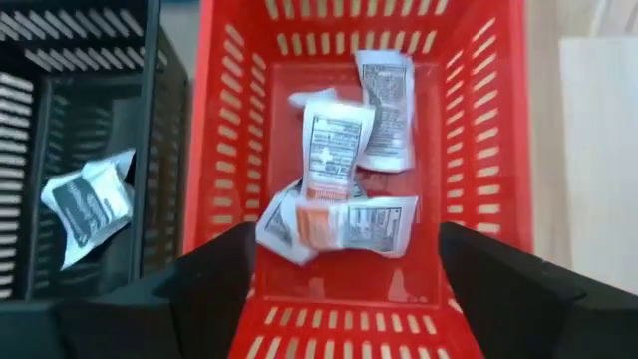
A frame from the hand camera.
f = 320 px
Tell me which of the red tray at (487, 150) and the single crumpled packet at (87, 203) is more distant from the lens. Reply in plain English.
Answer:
The single crumpled packet is deeper.
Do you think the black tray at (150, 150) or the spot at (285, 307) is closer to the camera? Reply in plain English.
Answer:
The black tray at (150, 150), by the look of it.
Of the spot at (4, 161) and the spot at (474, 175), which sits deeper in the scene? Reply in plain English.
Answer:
That's the spot at (4, 161).
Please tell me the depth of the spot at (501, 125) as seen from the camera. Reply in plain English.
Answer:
It's roughly 113mm from the lens.
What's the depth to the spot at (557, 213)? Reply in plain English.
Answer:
Somewhere near 158mm.
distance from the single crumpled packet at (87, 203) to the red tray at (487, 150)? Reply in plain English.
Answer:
It comes to 194mm.
